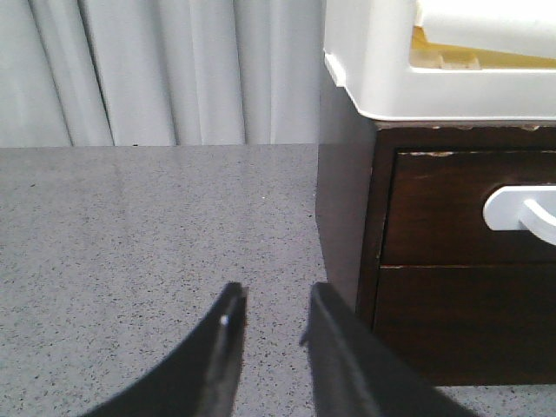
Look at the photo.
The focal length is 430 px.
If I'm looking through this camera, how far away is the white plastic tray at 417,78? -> Roughly 0.235 metres
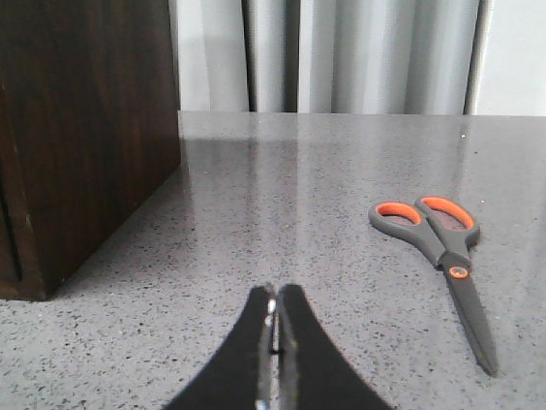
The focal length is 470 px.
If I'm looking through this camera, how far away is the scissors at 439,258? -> Roughly 0.313 metres
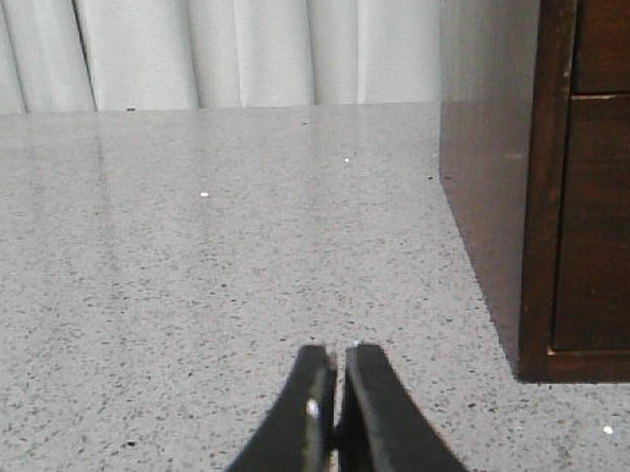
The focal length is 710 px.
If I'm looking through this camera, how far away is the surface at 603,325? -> Roughly 0.274 metres
